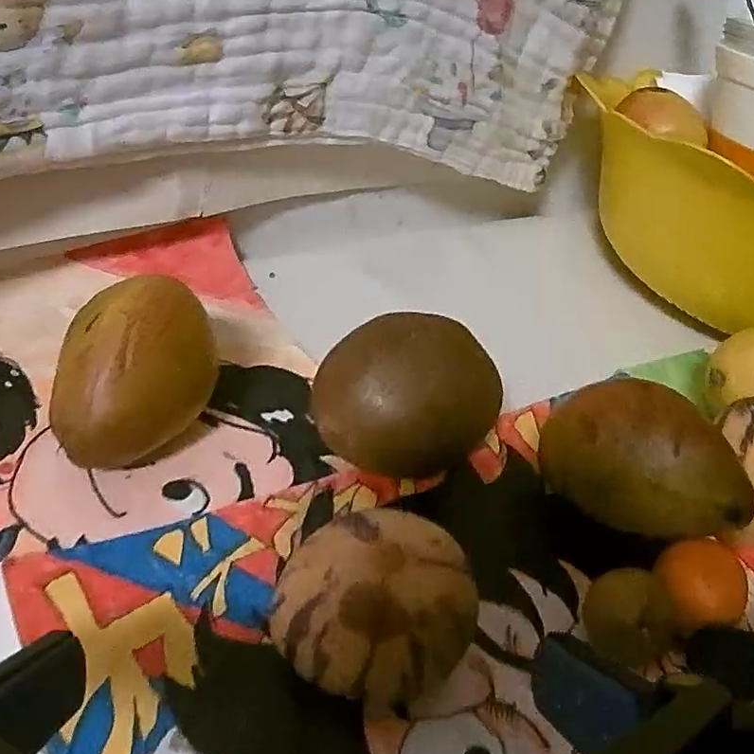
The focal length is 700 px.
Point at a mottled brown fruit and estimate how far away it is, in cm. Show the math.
Pixel: (409, 389)
Edges: (331, 452), (477, 342)
Apparent size = √((477 − 331)² + (452 − 342)²) = 183 px
True size ≈ 6.2 cm
Depth = focal length × true size ÷ apparent size = 700 × 6.2 ÷ 183 = 23.7 cm
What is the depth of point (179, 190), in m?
0.285
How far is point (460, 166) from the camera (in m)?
0.323
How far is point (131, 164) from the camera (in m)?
0.263
